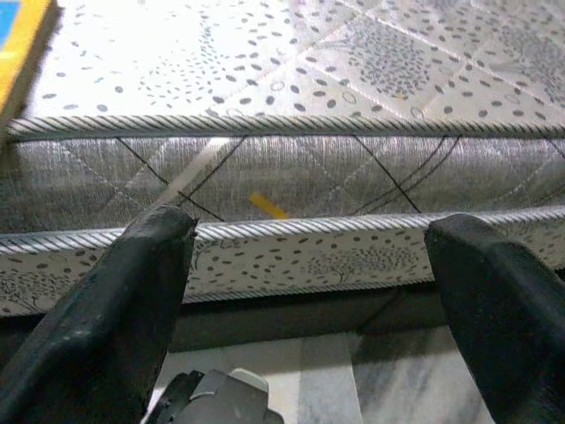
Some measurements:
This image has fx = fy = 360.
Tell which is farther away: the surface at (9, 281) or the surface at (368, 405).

the surface at (368, 405)

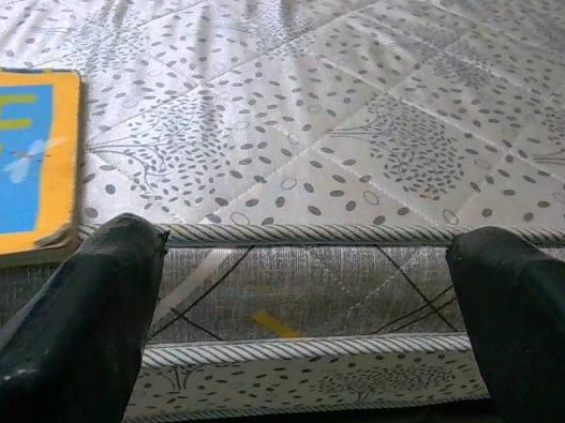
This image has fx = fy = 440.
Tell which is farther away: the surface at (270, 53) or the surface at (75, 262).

the surface at (270, 53)

